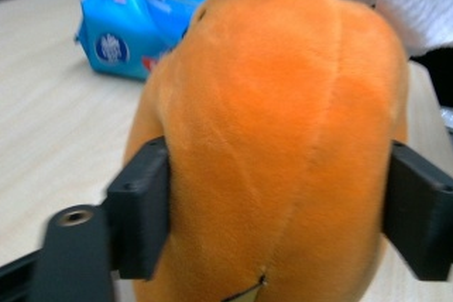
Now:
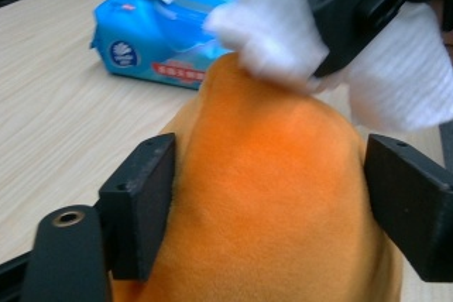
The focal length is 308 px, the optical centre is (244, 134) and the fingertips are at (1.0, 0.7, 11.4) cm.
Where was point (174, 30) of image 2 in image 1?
[168, 24]
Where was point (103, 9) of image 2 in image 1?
[92, 0]
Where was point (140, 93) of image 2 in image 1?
[128, 91]
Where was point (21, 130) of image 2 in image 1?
out of view
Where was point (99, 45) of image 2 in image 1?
[84, 39]
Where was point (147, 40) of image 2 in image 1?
[138, 33]
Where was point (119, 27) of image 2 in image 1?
[108, 19]
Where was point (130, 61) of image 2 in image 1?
[118, 55]
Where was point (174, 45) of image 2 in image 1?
[167, 39]
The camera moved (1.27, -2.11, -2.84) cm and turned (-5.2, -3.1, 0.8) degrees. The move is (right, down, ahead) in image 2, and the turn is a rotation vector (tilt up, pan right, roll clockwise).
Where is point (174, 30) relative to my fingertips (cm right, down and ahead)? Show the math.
In image 1: (168, 24)
Lens distortion: small
With the camera's turn undone = (168, 24) rotated by (5.2, 3.1, -0.8) degrees = (181, -6)
Shift in y = -6 − 30 = -36 px
Pixels from centre = -6 − 134 = -140 px
Depth = (focal length × move down − pixels from centre × move ahead) / shift = (308 × (-2.11) − (-140) × (-2.84)) / (-36) = (-649.88 − 397.6) / (-36) = -1047.48 / (-36) = 29.1 cm
Right of the camera = (x − centre x) × depth / focal length = (174 − 244) × 29.1 / 308 = -6.6 cm
Down from the camera = (y − centre y) × depth / focal length = (30 − 134) × 29.1 / 308 = -9.8 cm
Offset = (right, down, depth) − fingertips = (-6.6, -9.8, 29.1) − (1.0, 0.7, 11.4) = (-7.6, -10.5, 17.7) cm
Between the fingers? no
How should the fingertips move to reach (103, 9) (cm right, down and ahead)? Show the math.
In image 1: (92, 0)
Lens distortion: small
With the camera's turn undone = (92, 0) rotated by (5.2, 3.1, -0.8) degrees = (104, -29)
Shift in y = -29 − 9 = -38 px
Pixels from centre = -29 − 134 = -163 px
Depth = (focal length × move down − pixels from centre × move ahead) / shift = (308 × (-2.11) − (-163) × (-2.84)) / (-38) = (-649.88 − 462.92) / (-38) = -1112.8 / (-38) = 29.3 cm
Right of the camera ≈ -13.5 cm
Down from the camera ≈ -12.0 cm
Offset = (right, down, depth) − fingertips = (-13.5, -12.0, 29.3) − (1.0, 0.7, 11.4) = (-14.5, -12.7, 17.9) cm
Between the fingers? no
